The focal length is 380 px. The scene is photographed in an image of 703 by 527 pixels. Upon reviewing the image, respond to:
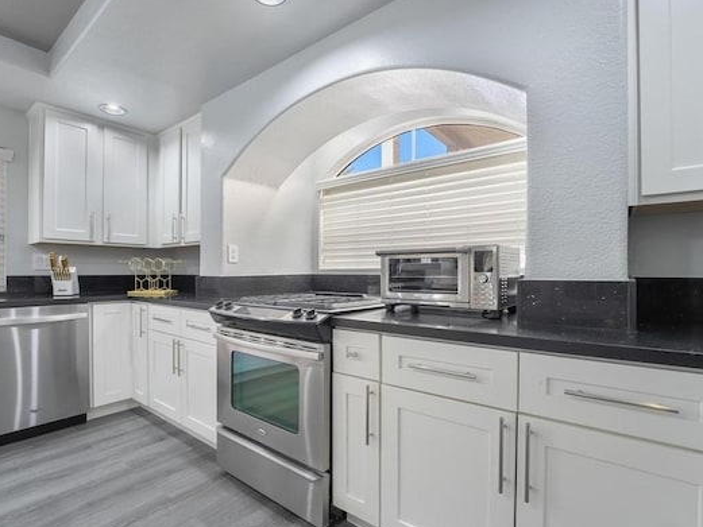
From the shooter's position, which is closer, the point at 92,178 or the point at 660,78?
the point at 660,78

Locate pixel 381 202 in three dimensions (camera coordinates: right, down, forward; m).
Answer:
(0.20, -0.42, 2.66)

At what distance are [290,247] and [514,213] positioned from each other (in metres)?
1.61

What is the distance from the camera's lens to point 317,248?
3031mm

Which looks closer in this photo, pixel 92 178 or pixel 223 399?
pixel 223 399

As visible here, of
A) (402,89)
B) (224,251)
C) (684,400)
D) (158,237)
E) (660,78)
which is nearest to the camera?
(684,400)

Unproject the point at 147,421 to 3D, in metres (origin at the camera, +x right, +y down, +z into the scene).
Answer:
(-1.49, 1.15, 2.72)

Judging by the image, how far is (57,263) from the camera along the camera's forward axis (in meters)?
2.83

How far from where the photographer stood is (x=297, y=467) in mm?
1710

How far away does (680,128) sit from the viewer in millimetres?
1231

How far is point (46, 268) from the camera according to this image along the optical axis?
2981 millimetres

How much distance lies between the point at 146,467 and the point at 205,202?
1.69 meters

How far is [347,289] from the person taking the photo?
275cm

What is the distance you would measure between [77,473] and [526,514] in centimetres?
220

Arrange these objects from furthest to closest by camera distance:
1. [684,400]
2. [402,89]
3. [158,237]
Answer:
1. [158,237]
2. [402,89]
3. [684,400]

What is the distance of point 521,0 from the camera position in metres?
1.48

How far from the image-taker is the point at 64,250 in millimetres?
3080

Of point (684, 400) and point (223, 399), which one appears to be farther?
point (223, 399)

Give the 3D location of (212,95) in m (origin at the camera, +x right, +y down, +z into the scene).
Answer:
(-0.99, -1.19, 2.64)

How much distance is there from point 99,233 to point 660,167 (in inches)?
138

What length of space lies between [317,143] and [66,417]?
8.38 ft

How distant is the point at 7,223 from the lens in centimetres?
282

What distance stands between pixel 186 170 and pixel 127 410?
6.43 feet
